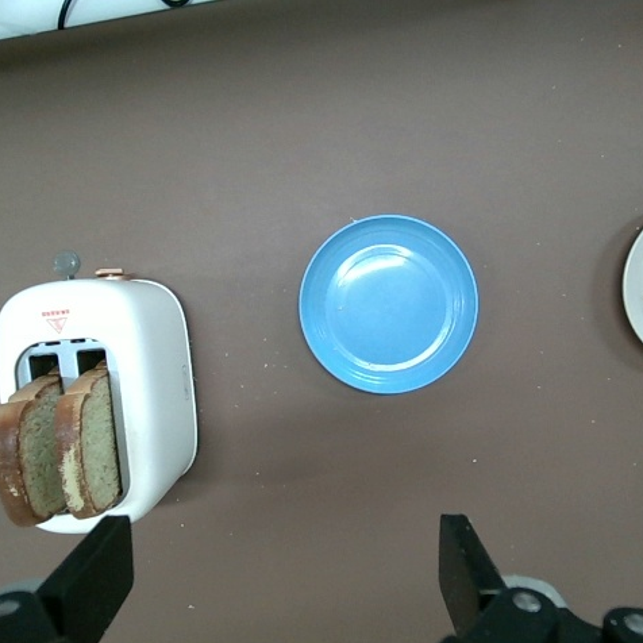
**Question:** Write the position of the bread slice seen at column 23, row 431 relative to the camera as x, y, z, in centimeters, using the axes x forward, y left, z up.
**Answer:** (38.5, 22.0, -7.6)

